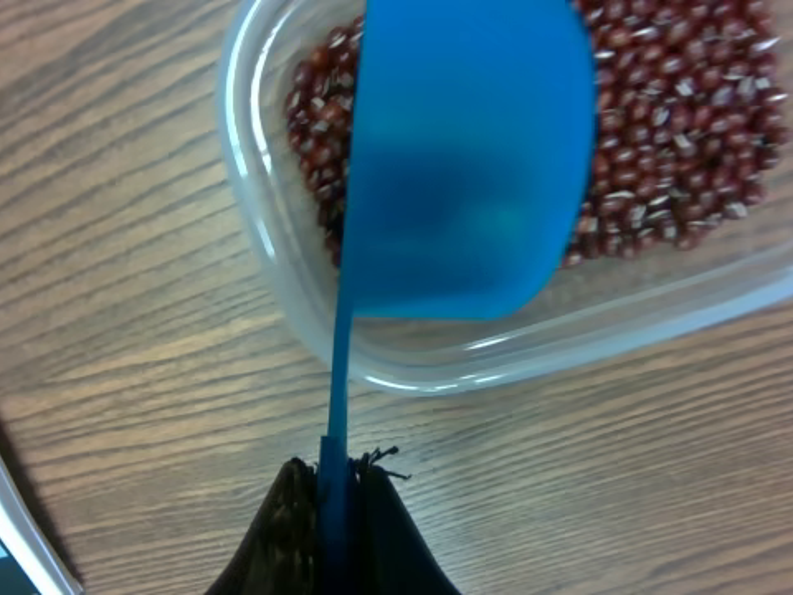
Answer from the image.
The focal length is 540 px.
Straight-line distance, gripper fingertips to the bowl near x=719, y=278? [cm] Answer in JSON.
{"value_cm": 11.7}
